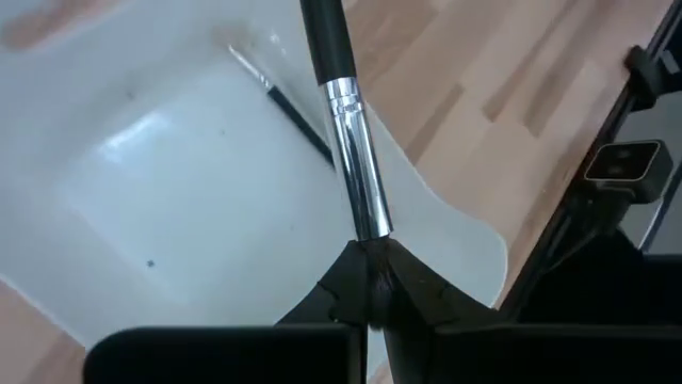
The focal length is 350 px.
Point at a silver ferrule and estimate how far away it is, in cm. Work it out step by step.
Position in the image: (352, 145)
Edge pixels: (336, 79), (373, 238)
Size in the image = sqrt((373 - 336)**2 + (238 - 79)**2) = 163 px
Physical size ~ 4.4 cm
Depth = focal length * physical size / size in the image = 350 * 4.4 / 163 = 9.4 cm
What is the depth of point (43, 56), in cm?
15.8
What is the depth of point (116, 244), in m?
0.17
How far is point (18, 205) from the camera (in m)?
0.15
